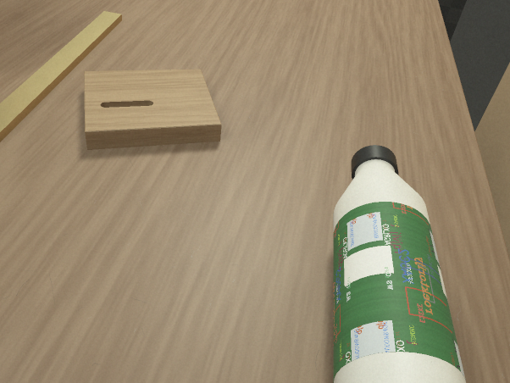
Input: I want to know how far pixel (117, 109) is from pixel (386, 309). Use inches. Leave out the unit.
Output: 10
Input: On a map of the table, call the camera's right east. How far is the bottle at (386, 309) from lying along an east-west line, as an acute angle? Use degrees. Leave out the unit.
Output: 83
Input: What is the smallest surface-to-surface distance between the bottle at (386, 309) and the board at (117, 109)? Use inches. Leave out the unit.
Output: 4
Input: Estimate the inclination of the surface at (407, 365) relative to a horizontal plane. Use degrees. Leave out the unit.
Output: 10
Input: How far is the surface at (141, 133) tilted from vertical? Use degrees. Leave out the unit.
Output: 1
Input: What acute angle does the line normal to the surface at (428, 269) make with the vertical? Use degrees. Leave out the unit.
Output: 25
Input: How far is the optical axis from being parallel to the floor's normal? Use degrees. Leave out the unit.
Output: 48
